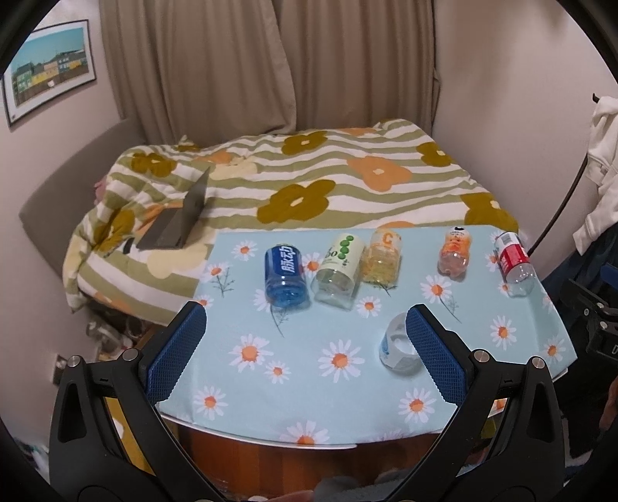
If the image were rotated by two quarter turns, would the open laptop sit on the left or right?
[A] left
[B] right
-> B
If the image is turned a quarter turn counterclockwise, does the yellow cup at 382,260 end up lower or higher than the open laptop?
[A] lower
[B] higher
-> B
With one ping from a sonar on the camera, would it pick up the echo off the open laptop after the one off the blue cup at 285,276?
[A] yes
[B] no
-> A
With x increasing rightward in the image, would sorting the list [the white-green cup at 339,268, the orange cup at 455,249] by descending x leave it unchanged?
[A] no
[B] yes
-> A
